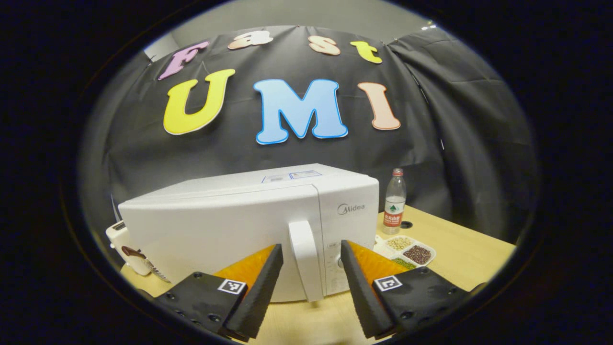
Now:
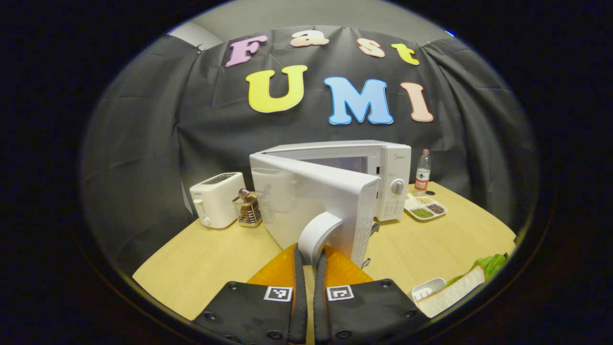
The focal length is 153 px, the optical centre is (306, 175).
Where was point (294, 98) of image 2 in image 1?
[209, 113]
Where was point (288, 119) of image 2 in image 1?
[205, 142]
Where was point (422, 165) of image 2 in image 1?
[393, 191]
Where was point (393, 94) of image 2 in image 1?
[347, 97]
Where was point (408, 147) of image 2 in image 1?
[377, 184]
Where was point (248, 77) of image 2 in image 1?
[170, 91]
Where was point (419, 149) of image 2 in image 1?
[386, 169]
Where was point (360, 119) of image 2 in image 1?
[301, 133]
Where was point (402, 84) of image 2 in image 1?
[360, 85]
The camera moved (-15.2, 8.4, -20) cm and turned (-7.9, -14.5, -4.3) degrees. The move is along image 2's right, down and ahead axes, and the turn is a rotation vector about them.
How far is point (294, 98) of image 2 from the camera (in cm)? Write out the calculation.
In image 1: (209, 113)
Lens distortion: too large to triangulate
Estimated depth ≈ 68.0 cm
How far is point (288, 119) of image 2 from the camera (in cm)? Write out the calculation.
In image 1: (205, 142)
Lens distortion: too large to triangulate
Estimated depth ≈ 70.7 cm
